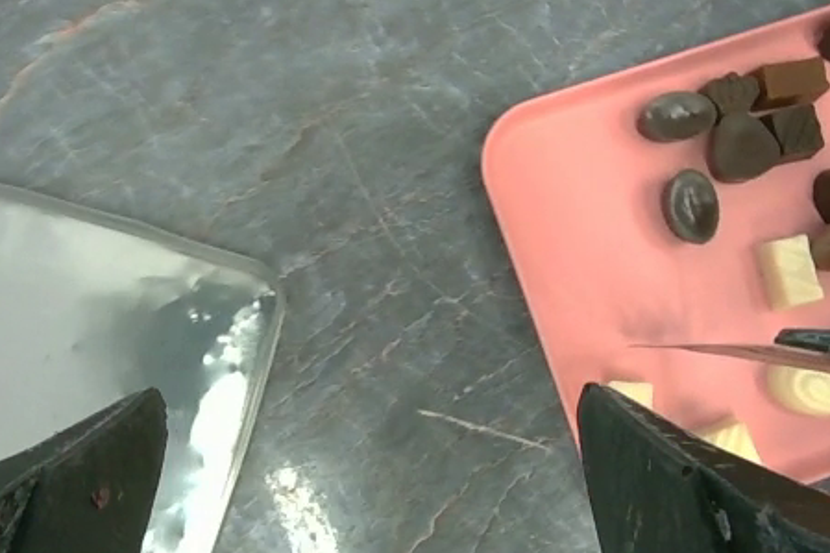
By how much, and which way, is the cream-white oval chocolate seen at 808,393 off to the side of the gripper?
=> 20.8 cm to the right
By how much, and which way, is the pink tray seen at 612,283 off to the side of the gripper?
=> 11.9 cm to the right
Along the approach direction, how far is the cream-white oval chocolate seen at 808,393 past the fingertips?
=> Approximately 10.9 cm
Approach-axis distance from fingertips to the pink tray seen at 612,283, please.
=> Approximately 16.1 cm
